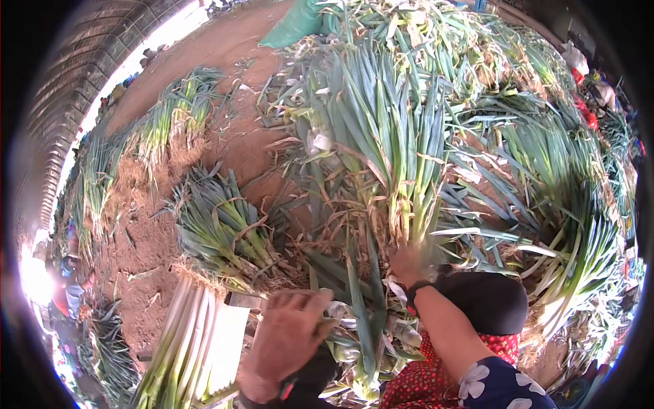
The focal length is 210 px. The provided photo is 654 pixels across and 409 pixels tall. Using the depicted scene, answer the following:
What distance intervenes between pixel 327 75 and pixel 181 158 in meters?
1.058

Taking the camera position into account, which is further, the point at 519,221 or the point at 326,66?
the point at 326,66

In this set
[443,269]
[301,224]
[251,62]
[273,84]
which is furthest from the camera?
[251,62]

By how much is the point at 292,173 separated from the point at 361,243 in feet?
1.478

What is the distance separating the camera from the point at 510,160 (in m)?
0.789

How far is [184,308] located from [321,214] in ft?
2.035

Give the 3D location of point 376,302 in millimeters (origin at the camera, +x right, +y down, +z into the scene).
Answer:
(148, 313, 661)

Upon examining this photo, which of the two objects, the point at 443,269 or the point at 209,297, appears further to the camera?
the point at 443,269

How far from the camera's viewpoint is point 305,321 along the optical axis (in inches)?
9.02

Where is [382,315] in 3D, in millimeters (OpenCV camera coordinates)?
(164, 345, 621)

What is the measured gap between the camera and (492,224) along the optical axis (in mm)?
691

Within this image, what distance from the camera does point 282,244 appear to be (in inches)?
32.54

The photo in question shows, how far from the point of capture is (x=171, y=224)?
1020 millimetres

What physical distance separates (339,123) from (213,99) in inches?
49.12

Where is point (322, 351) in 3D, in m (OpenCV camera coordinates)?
(-0.036, 0.457, 0.572)

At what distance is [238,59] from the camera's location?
1711 millimetres

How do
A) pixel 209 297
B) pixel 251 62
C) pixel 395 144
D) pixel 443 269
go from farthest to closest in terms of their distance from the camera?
pixel 251 62, pixel 395 144, pixel 443 269, pixel 209 297

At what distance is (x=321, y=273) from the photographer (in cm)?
76.5

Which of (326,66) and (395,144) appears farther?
(326,66)

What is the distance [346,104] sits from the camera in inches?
33.35

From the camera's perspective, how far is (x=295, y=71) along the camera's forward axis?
129.5cm

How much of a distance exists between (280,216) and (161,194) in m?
1.038

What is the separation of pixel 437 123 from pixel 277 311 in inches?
39.66
